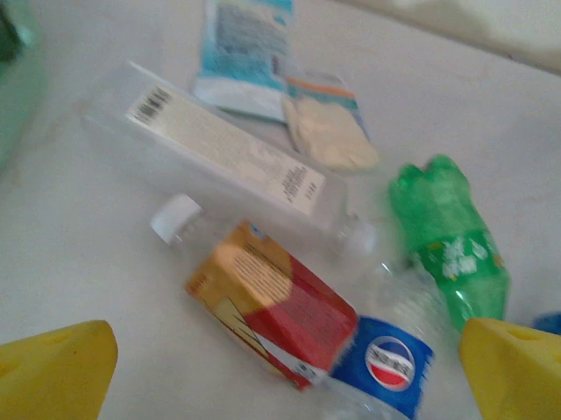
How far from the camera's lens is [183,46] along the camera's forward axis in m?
0.312

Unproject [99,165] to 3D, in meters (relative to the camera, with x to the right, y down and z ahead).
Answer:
(-0.129, -0.031, 0.243)

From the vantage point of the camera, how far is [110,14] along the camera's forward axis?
11.90 inches

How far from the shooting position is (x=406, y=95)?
0.380 metres

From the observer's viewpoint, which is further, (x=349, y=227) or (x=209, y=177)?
(x=349, y=227)

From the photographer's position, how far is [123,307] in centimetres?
21.2

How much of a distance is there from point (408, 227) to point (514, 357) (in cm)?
20.8

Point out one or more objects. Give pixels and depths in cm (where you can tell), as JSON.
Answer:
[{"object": "Pepsi-labelled clear bottle", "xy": [386, 363]}, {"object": "red-and-orange carton", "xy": [273, 302], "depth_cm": 18.4}]

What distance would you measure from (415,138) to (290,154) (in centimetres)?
18.5

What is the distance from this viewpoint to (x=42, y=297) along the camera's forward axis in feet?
0.659

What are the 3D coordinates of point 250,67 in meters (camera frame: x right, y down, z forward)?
(-0.027, -0.125, 0.303)

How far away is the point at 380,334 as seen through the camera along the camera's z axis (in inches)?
7.84

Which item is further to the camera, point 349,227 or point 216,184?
point 349,227

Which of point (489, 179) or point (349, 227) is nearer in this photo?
point (349, 227)

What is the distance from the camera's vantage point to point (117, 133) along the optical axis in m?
0.206

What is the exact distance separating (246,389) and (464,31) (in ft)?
1.768

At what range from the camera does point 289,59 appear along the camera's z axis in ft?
1.095

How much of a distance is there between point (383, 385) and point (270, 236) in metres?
0.108
